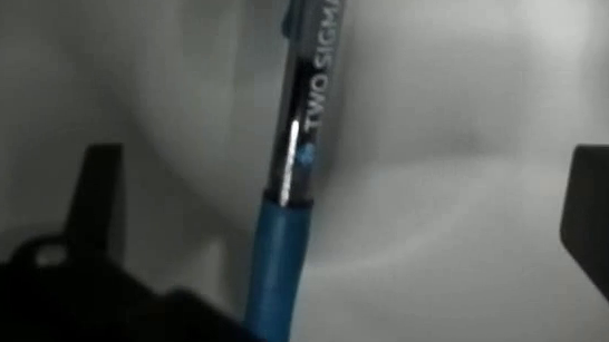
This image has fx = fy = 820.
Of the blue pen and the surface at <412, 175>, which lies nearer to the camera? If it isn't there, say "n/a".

I'd say the blue pen.

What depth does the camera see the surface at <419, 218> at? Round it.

Roughly 21cm from the viewpoint.

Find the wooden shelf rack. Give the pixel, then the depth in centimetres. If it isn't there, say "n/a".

n/a

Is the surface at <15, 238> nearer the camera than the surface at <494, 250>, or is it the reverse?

the surface at <15, 238>

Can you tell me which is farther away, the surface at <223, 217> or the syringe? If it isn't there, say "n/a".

n/a

